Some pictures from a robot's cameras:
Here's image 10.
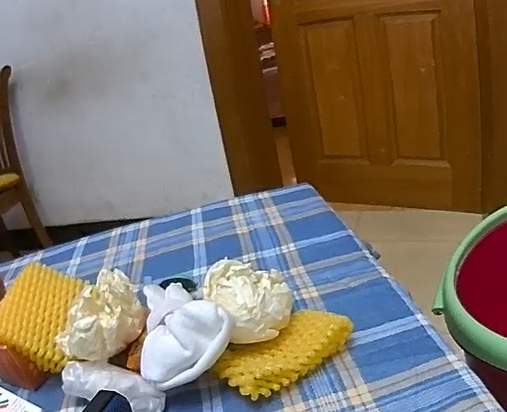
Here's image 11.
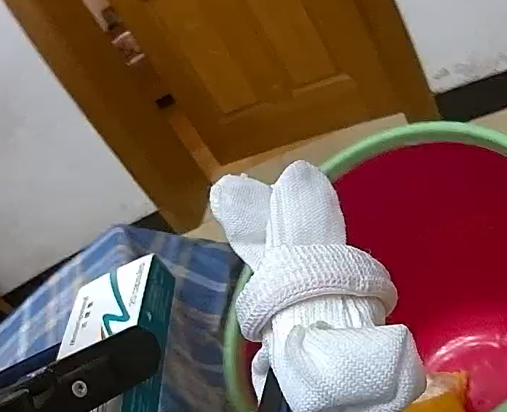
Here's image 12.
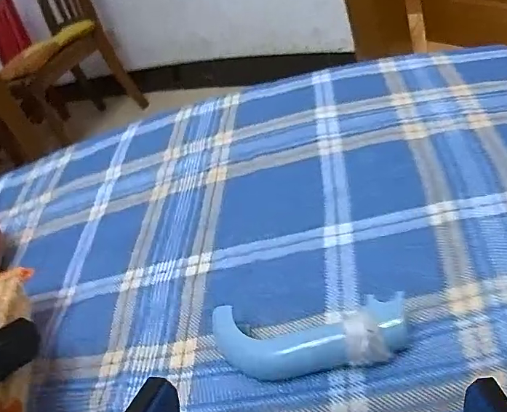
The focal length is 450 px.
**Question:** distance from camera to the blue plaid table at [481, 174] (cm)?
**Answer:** 20 cm from the camera.

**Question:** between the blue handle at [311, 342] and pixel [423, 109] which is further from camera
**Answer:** The more distant is pixel [423, 109].

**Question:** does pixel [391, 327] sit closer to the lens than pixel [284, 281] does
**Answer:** yes

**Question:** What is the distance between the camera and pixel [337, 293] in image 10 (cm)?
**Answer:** It's 33 cm away.

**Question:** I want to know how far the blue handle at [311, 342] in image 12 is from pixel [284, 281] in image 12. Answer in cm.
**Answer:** About 5 cm, straight-line.

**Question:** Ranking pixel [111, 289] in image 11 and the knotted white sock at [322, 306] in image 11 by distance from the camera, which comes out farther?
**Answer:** Looks like pixel [111, 289] in image 11.

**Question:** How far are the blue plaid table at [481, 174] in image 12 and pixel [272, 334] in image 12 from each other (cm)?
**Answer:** roughly 12 cm

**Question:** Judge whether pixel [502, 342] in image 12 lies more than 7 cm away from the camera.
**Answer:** yes

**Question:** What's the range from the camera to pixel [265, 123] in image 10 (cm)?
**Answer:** It's 168 cm away.

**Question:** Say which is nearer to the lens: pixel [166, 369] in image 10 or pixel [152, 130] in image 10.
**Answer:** Should be pixel [166, 369] in image 10.

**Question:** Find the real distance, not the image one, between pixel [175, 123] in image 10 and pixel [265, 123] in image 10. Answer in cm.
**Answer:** Approximately 33 cm.

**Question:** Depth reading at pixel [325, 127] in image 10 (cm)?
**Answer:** It's roughly 177 cm from the lens.

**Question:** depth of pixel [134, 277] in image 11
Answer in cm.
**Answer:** 19 cm from the camera.

